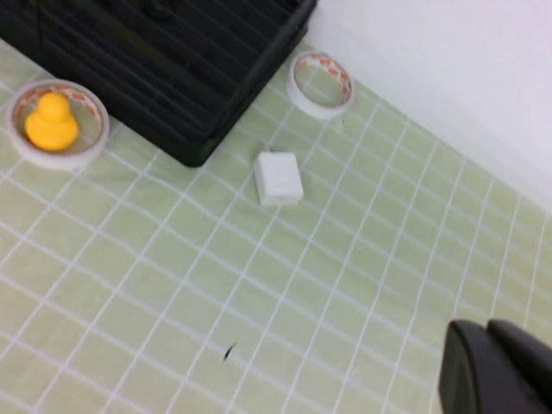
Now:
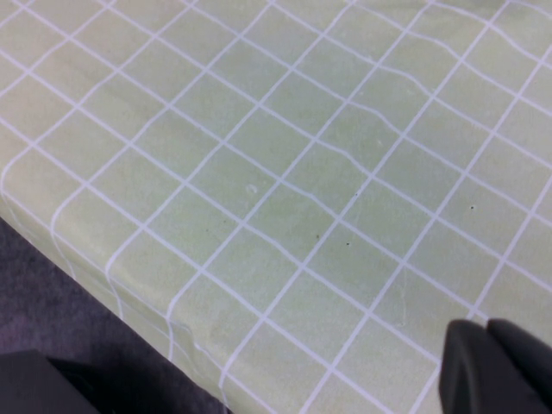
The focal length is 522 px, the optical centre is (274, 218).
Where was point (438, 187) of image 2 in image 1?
[139, 332]
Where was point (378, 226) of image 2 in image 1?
[91, 370]
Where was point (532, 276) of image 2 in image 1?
[199, 393]
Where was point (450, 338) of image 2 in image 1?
on the gripper
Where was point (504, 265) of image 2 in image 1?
[181, 387]
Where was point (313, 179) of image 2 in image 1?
[39, 338]
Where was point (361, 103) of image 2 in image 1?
[82, 266]
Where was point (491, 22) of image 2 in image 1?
[185, 193]
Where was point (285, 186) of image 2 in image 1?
[15, 346]
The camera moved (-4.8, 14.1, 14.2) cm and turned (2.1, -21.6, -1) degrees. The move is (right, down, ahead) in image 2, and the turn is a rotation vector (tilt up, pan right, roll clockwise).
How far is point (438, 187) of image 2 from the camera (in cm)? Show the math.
Same point in image 1: (139, 332)
Lens distortion: small
Without the rotation = (139, 332) rotated by (-2.1, 21.6, 1) degrees = (337, 349)
Shift in y = 349 - 187 = 162 px
Pixels from centre = 349 - 218 = 131 px
Depth = (focal length * move down - pixels from centre * move ahead) / shift = (522 * 14.1 - 131 * 14.2) / 162 = (7360.2 - 1860.2) / 162 = 5500 / 162 = 34.0 cm
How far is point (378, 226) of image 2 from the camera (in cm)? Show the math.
Same point in image 1: (91, 370)
Lens distortion: small
Without the rotation = (91, 370) rotated by (-2.1, 21.6, 1) degrees = (291, 380)
Shift in y = 380 - 226 = 154 px
Pixels from centre = 380 - 218 = 162 px
Depth = (focal length * move down - pixels from centre * move ahead) / shift = (522 * 14.1 - 162 * 14.2) / 154 = (7360.2 - 2300.4) / 154 = 5059.8 / 154 = 32.9 cm
